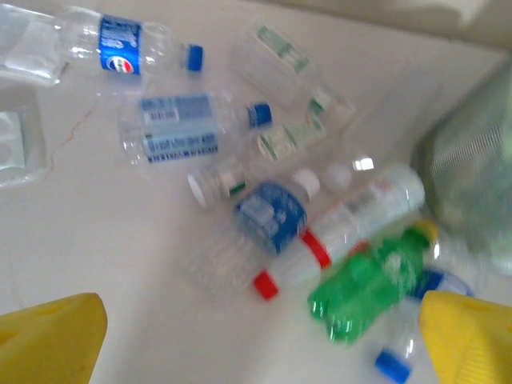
Question: Is there more horizontal room between the green crushed bottle at <368, 289> and the left edge of the photo than between it and the right edge?
A: yes B: no
Answer: A

Question: Which side of the green crushed bottle at <368, 289> is the midpoint between the blue cap at <195, 58> and the green crushed bottle at <368, 289>, left or right?
A: left B: right
Answer: A

Question: Which border of the frame, left or right, lies furthest from the bin at <472, 185>?
A: right B: left
Answer: B

Question: Dragging the bin at <472, 185> to the right in the image: away from the centre or toward the centre?
A: toward the centre B: away from the centre
Answer: B

